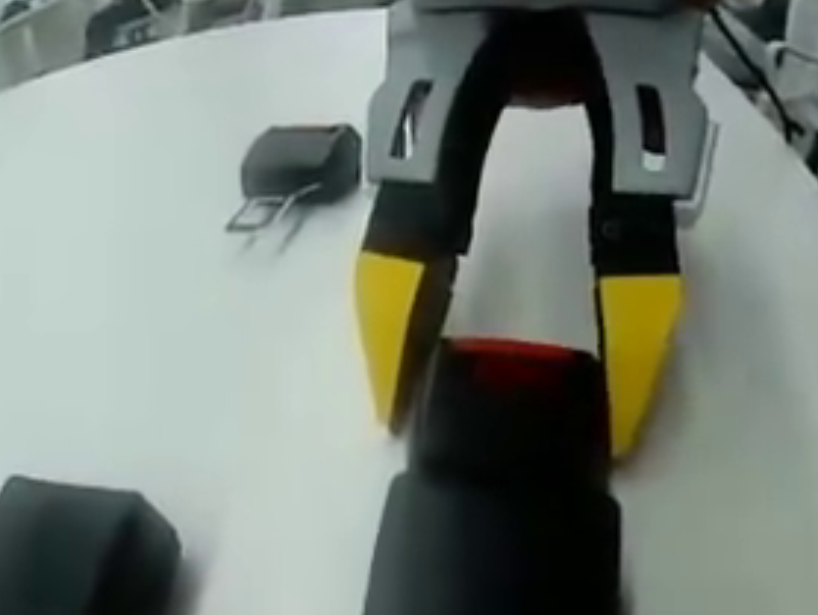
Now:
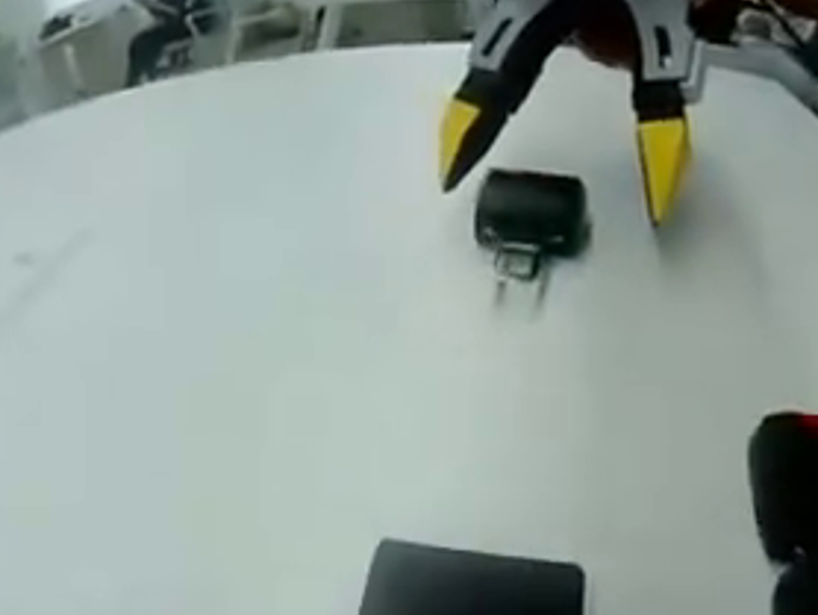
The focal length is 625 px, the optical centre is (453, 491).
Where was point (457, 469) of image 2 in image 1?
[150, 401]
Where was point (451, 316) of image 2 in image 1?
[203, 261]
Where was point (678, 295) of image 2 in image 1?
hidden
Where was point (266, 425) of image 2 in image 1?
[23, 374]
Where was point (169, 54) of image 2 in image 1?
[126, 33]
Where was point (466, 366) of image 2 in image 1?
[195, 306]
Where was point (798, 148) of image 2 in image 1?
hidden
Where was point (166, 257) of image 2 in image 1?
[7, 232]
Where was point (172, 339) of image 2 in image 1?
out of view
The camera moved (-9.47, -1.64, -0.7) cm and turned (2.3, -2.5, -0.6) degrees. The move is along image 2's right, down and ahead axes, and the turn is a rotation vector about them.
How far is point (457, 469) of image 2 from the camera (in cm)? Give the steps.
In image 1: (150, 401)
Lens distortion: too large to triangulate
Depth ~ 20.4 cm
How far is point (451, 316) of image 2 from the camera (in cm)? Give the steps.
In image 1: (203, 261)
Lens distortion: too large to triangulate
Depth ~ 25.5 cm
